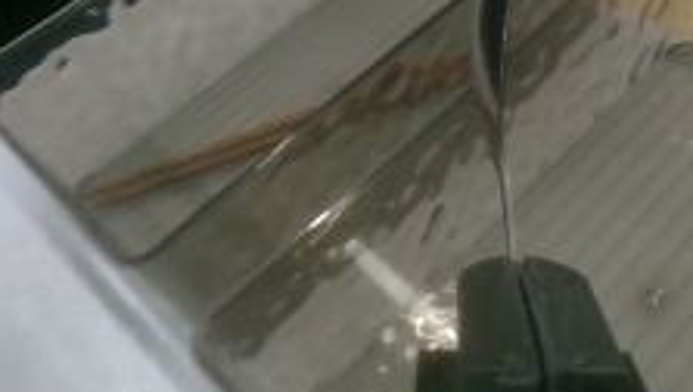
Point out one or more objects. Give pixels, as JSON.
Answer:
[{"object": "spoon", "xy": [501, 17]}]

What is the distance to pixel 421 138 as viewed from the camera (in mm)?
228

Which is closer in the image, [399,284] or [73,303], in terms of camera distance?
[399,284]

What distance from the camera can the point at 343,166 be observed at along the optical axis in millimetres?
264

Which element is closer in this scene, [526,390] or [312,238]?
[526,390]

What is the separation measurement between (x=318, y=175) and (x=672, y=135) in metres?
0.159

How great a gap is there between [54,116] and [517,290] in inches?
11.97

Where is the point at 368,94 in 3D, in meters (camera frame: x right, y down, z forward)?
(0.009, -0.037, 0.256)

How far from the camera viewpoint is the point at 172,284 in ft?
0.790

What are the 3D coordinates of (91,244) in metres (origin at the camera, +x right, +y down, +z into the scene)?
(-0.121, 0.025, 0.350)

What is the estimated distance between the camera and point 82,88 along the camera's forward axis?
1.159 feet

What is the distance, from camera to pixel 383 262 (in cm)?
24.8

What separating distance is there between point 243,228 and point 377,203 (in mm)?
50

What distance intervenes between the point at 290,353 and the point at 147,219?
14.1 cm

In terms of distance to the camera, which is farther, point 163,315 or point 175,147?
point 175,147

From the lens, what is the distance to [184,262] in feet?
0.782

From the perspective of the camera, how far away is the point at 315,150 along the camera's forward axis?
25.2 cm

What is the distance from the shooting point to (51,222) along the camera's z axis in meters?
0.367
